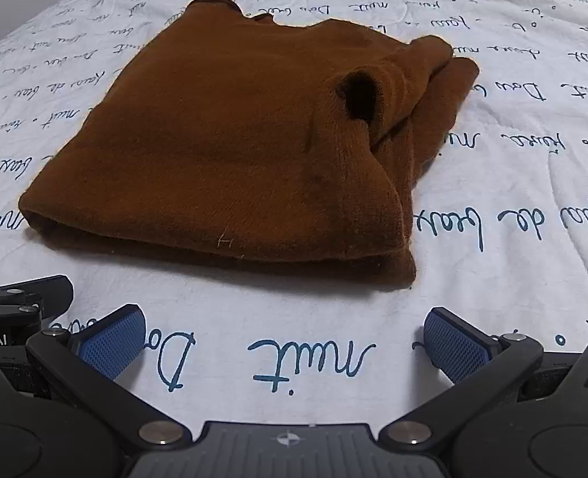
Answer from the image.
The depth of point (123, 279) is 180 millimetres.
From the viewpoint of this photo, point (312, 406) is 137 millimetres away.
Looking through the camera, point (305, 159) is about 179 millimetres away.
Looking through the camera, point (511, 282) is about 159 millimetres away.
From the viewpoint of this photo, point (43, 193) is 190 millimetres away.
